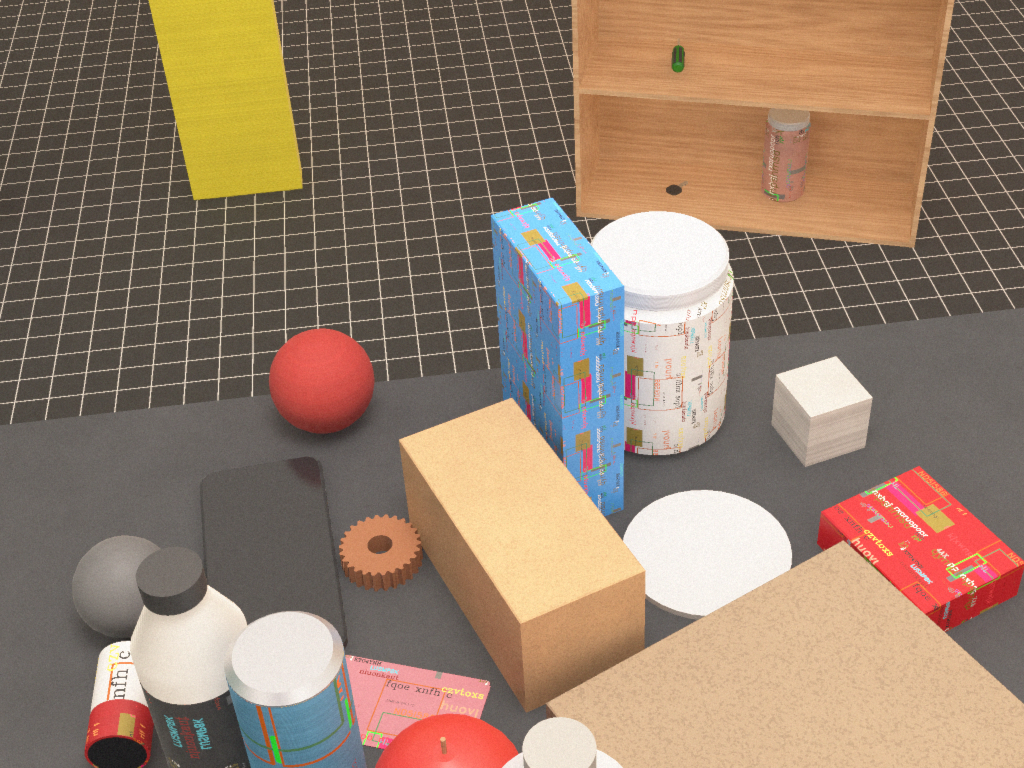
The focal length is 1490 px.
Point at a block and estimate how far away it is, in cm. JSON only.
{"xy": [821, 411], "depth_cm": 89.4}
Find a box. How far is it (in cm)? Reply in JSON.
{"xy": [926, 547], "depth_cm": 82.7}
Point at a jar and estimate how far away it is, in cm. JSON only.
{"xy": [671, 327], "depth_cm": 85.7}
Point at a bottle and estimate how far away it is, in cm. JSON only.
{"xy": [187, 661], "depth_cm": 68.1}
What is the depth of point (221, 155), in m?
2.535
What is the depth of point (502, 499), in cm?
80.6
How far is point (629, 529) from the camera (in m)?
0.882
